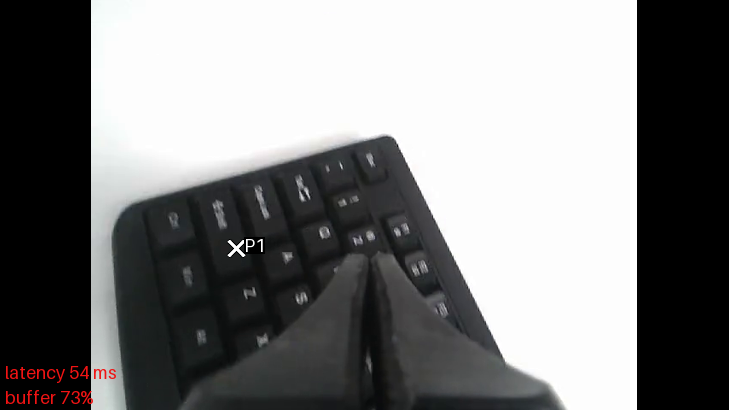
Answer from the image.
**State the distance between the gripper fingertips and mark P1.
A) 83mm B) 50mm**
A

